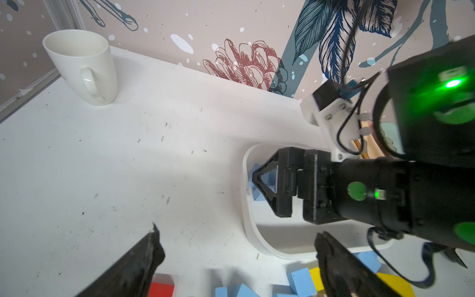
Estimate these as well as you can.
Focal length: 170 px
**Question:** Where's the blue bar block located at (300, 281) relative to the claw, left or right? Use a full sentence.
**Answer:** To reach the blue bar block located at (300, 281), the hand has to go right.

**Question:** Suppose you drive the end effector forward by 3.6 in. Would you still come up short of the blue bar block located at (300, 281)? (Y/N)
**Answer:** N.

